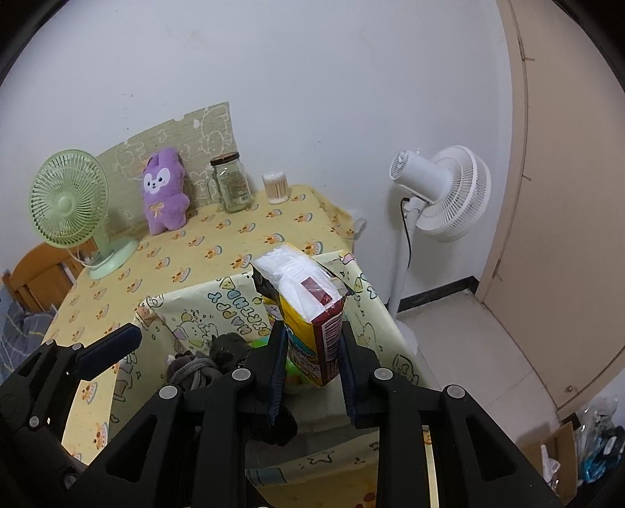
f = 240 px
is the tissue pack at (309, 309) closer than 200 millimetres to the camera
yes

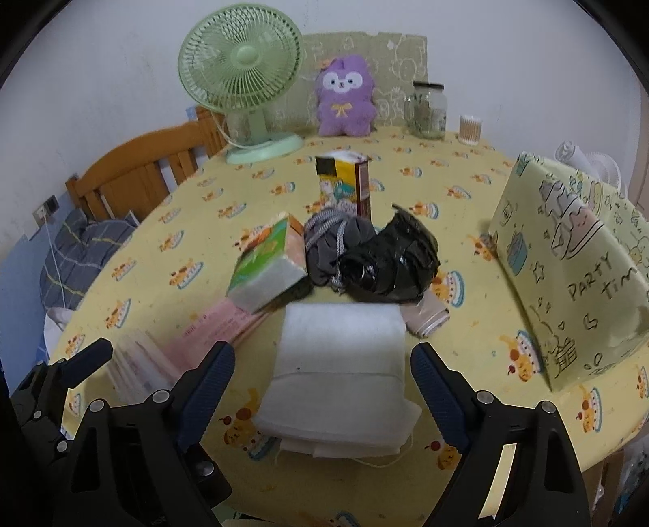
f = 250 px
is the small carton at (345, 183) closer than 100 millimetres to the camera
no

